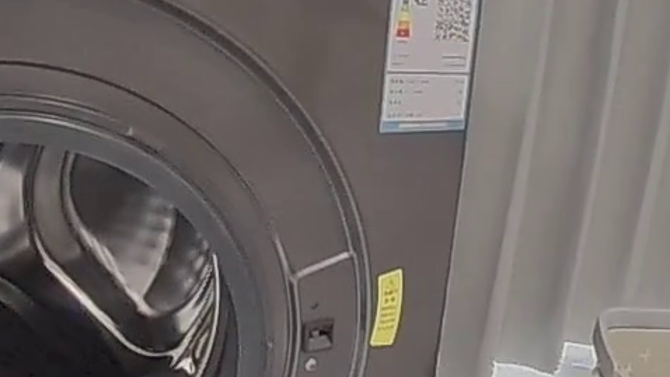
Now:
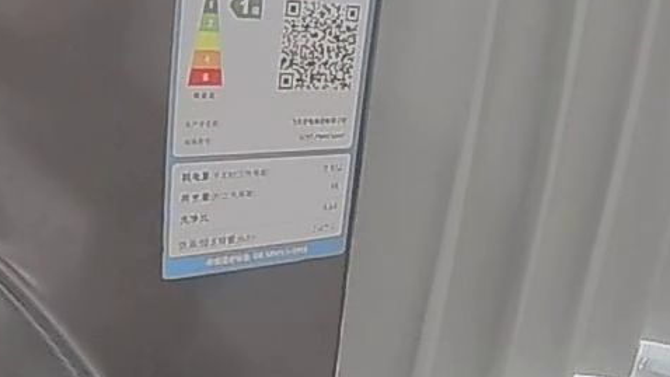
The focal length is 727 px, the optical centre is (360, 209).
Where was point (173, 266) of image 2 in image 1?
[384, 126]
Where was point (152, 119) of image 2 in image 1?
[379, 52]
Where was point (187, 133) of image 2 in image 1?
[393, 59]
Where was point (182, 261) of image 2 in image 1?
[388, 124]
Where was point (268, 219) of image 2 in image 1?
[428, 107]
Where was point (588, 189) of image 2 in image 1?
[635, 157]
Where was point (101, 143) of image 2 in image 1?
[357, 62]
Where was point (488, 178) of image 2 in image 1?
[549, 145]
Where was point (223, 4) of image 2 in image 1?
out of view
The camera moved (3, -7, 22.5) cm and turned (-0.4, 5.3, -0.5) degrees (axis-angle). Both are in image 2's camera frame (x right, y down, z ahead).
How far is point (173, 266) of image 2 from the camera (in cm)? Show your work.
Match in image 1: (384, 126)
Lens distortion: small
Without the rotation = (384, 126) rotated by (0.4, -5.3, 0.5) degrees = (317, 121)
Disparity in y = 121 - 266 = -145 px
Pixels from centre = 121 - 209 = -88 px
Depth = (focal length * move down - pixels from centre * move ahead) / disparity = (727 * (-7) - (-88) * 22.5) / (-145) = (-5089 - (-1980)) / (-145) = -3109 / (-145) = 21.4 cm
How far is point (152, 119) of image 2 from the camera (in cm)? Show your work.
Match in image 1: (379, 52)
Lens distortion: small
Without the rotation = (379, 52) rotated by (0.4, -5.3, 0.5) degrees = (313, 46)
Disparity in x = 313 - 152 = 161 px
Pixels from centre = 313 - 360 = -47 px
Depth = (focal length * move right - pixels from centre * move ahead) / disparity = (727 * 3 - (-47) * 22.5) / 161 = (2181 - (-1057.5)) / 161 = 3238.5 / 161 = 20.1 cm
